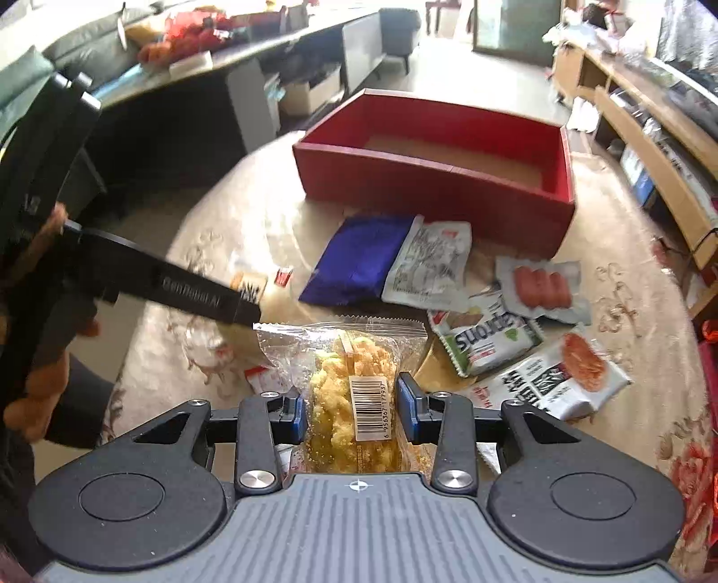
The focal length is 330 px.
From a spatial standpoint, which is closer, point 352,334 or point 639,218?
point 352,334

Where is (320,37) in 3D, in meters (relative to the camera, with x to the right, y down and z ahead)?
(-0.124, -0.840, 0.804)

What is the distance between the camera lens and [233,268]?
30.7cm

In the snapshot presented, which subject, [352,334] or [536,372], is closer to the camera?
[352,334]

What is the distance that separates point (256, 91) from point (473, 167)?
0.447m

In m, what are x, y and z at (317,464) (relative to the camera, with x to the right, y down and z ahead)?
(-0.016, 0.059, 0.112)

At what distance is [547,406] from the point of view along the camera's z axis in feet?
0.590

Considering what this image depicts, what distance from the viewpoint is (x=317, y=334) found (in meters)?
0.140

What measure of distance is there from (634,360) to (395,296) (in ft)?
0.702

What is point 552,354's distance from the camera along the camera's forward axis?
0.680 feet

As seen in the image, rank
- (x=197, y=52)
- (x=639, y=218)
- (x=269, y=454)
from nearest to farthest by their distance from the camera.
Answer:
1. (x=269, y=454)
2. (x=639, y=218)
3. (x=197, y=52)

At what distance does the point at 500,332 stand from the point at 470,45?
112.87 inches

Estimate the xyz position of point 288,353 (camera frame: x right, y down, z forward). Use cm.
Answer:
(-3.0, 2.0, 13.6)

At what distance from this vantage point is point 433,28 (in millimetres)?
2401

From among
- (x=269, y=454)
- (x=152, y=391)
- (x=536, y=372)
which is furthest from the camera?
(x=152, y=391)

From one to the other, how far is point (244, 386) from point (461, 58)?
2.343 meters

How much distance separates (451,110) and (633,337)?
13.00 inches

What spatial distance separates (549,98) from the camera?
1248 mm

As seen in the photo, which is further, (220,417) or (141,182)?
(141,182)

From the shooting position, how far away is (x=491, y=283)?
0.267 meters

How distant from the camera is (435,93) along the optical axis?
1219 mm

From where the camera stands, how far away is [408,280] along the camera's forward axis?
0.243 meters

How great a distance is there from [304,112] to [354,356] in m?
0.898
